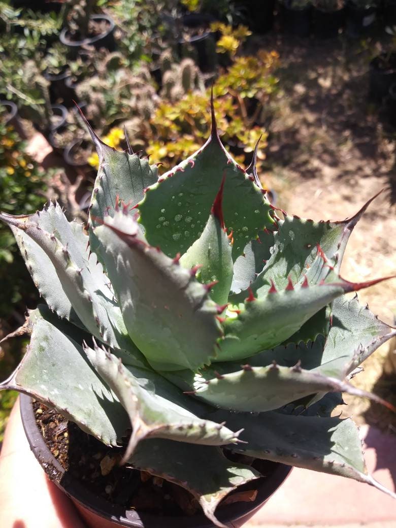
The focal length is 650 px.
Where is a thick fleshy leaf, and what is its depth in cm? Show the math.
Pixel: (159, 299)
Edge pixels: (107, 219), (201, 366)
Size in pixels = sqrt((201 - 107)^2 + (366 - 219)^2) = 174 px
Physical size: about 9.3 cm
Distance from the camera = focal length * physical size / size in pixels = 650 * 9.3 / 174 = 34.7 cm
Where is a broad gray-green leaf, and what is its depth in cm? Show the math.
Pixel: (281, 312)
Edge pixels: (214, 360), (388, 277)
Size in pixels = sqrt((388 - 214)^2 + (360 - 277)^2) = 193 px
Physical size: about 10.3 cm
Distance from the camera = focal length * physical size / size in pixels = 650 * 10.3 / 193 = 34.7 cm
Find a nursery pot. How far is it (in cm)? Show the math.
Pixel: (93, 40)
Edge pixels: (62, 42), (113, 32)
Size in pixels = sqrt((113 - 62)^2 + (42 - 32)^2) = 52 px
Physical size: about 12.1 cm
Distance from the camera = focal length * physical size / size in pixels = 650 * 12.1 / 52 = 151.2 cm
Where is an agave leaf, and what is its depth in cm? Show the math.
Pixel: (155, 406)
Edge pixels: (84, 350), (220, 445)
Size in pixels = sqrt((220 - 84)^2 + (445 - 350)^2) = 166 px
Physical size: about 8.5 cm
Distance from the camera = focal length * physical size / size in pixels = 650 * 8.5 / 166 = 33.3 cm
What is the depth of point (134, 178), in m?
0.425
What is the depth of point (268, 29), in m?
1.723
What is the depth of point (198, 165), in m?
0.405
